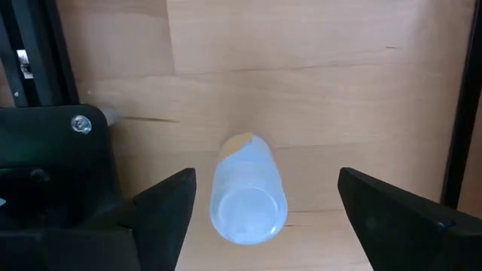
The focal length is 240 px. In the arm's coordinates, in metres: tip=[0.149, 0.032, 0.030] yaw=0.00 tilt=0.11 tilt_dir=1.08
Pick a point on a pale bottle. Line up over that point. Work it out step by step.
Pale bottle: pixel (247, 190)
Spot straight below the gripper: (265, 180)
Offset right in the picture ≈ -0.009 m
Offset up in the picture ≈ 0.003 m
Picture right, in the arm's axes = (cos(yaw), sin(yaw)) = (cos(0.00), sin(0.00)) = (1.000, 0.000)
Picture up, in the arm's axes = (-sin(yaw), cos(yaw)) = (0.000, 1.000)
Move = offset right × picture right + offset up × picture up = -0.009 × (1.000, 0.000) + 0.003 × (0.000, 1.000) = (-0.009, 0.003) m
Target = tip + move = (0.149, 0.032) + (-0.009, 0.003) = (0.140, 0.035) m
Length of the move = √((-0.009)² + 0.003²) = 0.009 m
Lined up before the move (within 0.02 m)? 0.009 < 0.02, so yes
